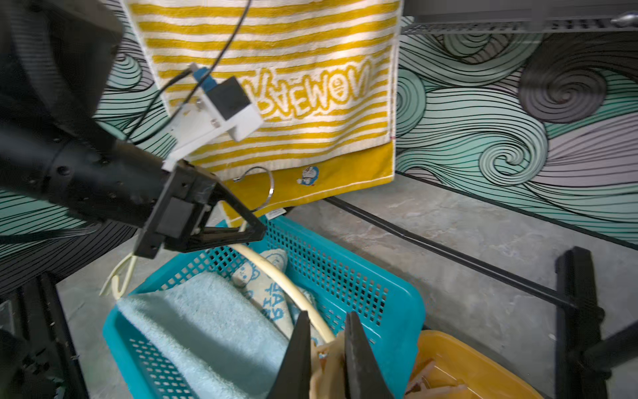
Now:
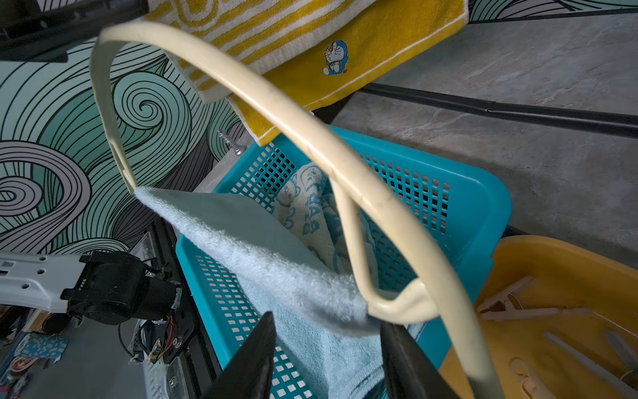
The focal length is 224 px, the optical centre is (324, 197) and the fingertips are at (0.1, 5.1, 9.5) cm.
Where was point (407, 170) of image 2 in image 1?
[359, 273]
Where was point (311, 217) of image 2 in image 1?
[275, 305]
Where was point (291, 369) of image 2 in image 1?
out of view
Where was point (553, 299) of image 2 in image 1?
[446, 378]
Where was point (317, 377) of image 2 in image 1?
out of view
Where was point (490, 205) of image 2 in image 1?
[413, 310]
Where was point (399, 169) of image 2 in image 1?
[353, 271]
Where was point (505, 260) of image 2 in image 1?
[420, 349]
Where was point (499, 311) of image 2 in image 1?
[417, 391]
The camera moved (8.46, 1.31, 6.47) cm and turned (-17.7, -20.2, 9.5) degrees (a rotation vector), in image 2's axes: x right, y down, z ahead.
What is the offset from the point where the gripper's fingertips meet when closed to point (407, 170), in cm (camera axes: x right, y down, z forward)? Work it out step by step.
Match in image 1: (359, 273)
Lens distortion: small
With the camera's turn undone = (359, 273) rotated by (17.7, 20.2, -9.5) degrees = (452, 192)
Parallax in x = 452 − 407 = 45 px
Pixels from centre = 452 − 324 = 128 px
Depth = (focal length × move right − pixels from centre × move ahead) ÷ parallax = (224 × 8.46 − 128 × 6.47) ÷ 45 = (1895.04 − 828.16) ÷ 45 = 1066.88 ÷ 45 = 23.7 cm
Right of the camera ≈ 8.8 cm
Down from the camera ≈ -2.7 cm
Offset = (right, down, depth) − fingertips = (8.8, -2.7, 23.7) − (0.1, 5.1, 9.5) = (8.7, -7.8, 14.2) cm
Between the fingers? no
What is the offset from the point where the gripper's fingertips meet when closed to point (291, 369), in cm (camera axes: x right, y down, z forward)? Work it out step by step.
Match in image 1: out of view, so can't triangulate
Estimated depth ≈ 23.9 cm
Right of the camera ≈ -3.5 cm
Down from the camera ≈ 17.1 cm
Offset = (right, down, depth) − fingertips = (-3.5, 17.1, 23.9) − (0.1, 5.1, 9.5) = (-3.6, 12.0, 14.4) cm
Between the fingers? no
